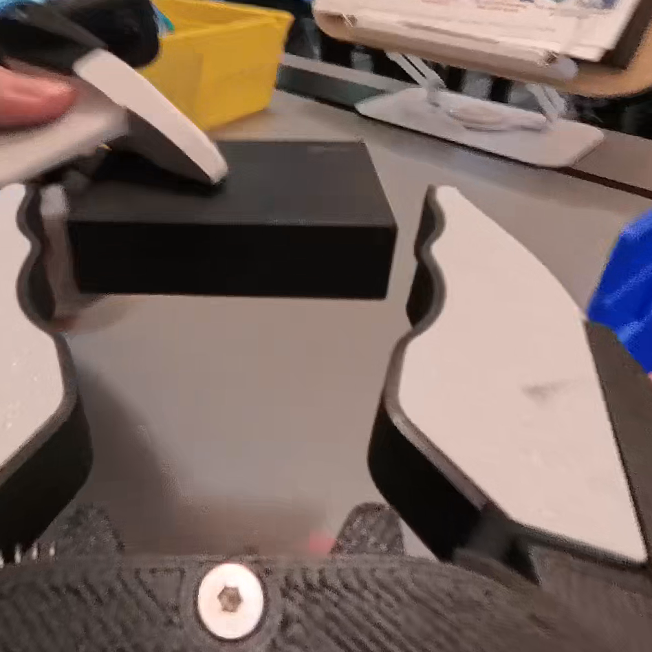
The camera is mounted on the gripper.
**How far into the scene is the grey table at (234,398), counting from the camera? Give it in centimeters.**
Looks like 25.8 centimeters.

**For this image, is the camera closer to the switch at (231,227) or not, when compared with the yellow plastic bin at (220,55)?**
yep

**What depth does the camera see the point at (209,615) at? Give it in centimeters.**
Estimated at 5.6 centimeters.

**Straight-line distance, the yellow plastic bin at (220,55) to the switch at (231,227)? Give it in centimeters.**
About 41.6 centimeters apart.

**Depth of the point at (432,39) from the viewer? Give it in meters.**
I'd say 0.472 meters.

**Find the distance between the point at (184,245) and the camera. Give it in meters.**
Depth: 0.135 meters.

